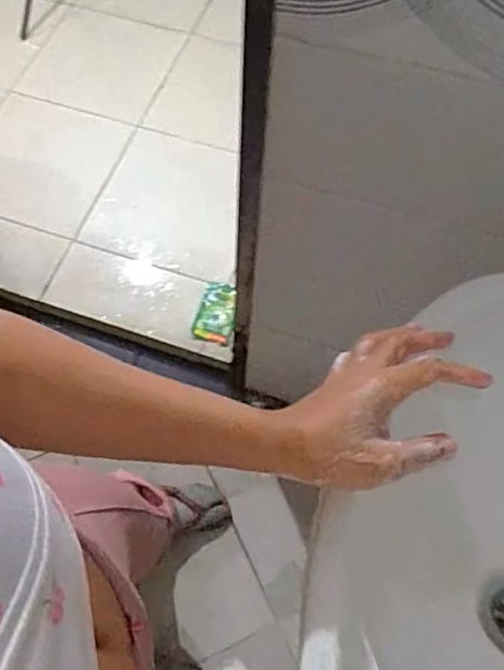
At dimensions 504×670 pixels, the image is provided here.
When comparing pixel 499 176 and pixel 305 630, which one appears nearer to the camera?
pixel 305 630

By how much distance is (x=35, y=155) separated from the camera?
5.478ft

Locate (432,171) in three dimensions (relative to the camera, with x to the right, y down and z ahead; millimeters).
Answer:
(204, -187, 704)

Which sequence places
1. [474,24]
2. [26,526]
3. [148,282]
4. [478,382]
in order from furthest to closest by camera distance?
1. [148,282]
2. [474,24]
3. [478,382]
4. [26,526]

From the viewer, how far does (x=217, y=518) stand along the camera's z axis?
1.254 metres

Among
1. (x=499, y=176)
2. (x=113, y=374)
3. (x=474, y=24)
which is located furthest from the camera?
(x=499, y=176)

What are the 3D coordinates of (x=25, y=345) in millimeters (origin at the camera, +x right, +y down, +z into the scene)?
(-126, 6, 333)

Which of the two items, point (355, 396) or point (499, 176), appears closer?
point (355, 396)

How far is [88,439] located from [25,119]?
1.561 meters

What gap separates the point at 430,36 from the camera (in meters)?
0.547

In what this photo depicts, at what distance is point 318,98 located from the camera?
2.133ft

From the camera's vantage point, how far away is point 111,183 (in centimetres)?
164.8

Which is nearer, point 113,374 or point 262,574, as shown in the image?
point 113,374

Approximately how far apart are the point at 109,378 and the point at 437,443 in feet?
0.671

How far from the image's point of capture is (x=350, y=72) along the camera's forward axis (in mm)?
609

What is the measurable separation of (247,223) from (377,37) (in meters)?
0.342

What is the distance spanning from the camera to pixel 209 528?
1.254 m

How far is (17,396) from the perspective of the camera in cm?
33.2

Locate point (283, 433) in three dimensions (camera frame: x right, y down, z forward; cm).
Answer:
(1.8, 5.8, 36.6)

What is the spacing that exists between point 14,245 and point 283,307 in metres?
0.845

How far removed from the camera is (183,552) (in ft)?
4.121

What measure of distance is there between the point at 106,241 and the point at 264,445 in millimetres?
1252

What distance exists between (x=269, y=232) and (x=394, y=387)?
48.9 cm
